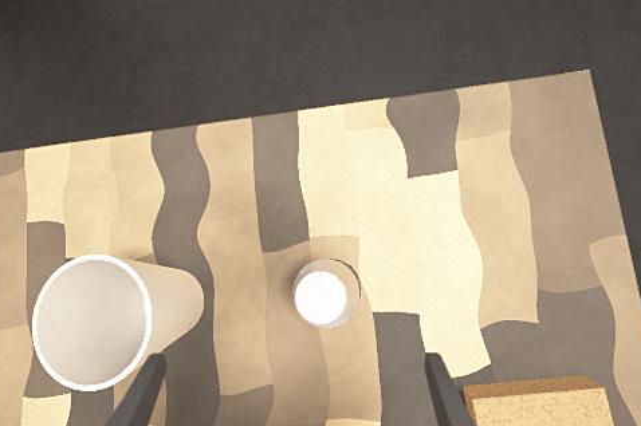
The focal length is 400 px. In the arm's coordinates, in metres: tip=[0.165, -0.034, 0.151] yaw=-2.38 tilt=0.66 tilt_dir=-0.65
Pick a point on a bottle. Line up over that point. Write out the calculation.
Bottle: pixel (326, 292)
Going straight down, the gripper lands at: (328, 313)
Error right in the image ≈ -0.001 m
Error up in the image ≈ 0.012 m
Image right, in the arm's axes = (cos(yaw), sin(yaw)) = (cos(-2.38), sin(-2.38)) = (-0.724, -0.690)
Image up, in the arm's axes = (-sin(yaw), cos(yaw)) = (0.690, -0.724)
Move = error right × image right + error up × image up = -0.001 × (-0.724, -0.690) + 0.012 × (0.690, -0.724) = (0.009, -0.008) m
Goal = tip + move = (0.165, -0.034) + (0.009, -0.008) = (0.174, -0.042) m
Distance to move = √(0.009² + (-0.008)²) = 0.012 m
Lined up before the move (within 0.02 m)? 0.012 < 0.02, so yes
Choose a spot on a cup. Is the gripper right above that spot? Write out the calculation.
Cup: pixel (110, 318)
Going straight down, the gripper lands at: (328, 313)
Error right in the image ≈ -0.173 m
Error up in the image ≈ -0.012 m
Image right, in the arm's axes = (cos(yaw), sin(yaw)) = (cos(-2.38), sin(-2.38)) = (-0.724, -0.690)
Image up, in the arm's axes = (-sin(yaw), cos(yaw)) = (0.690, -0.724)
Move = error right × image right + error up × image up = -0.173 × (-0.724, -0.690) + (-0.012) × (0.690, -0.724) = (0.117, 0.128) m
Goal = tip + move = (0.165, -0.034) + (0.117, 0.128) = (0.282, 0.094) m
Distance to move = √(0.117² + 0.128²) = 0.173 m
Lined up (within 0.02 m)? 0.173 ≥ 0.02, so no
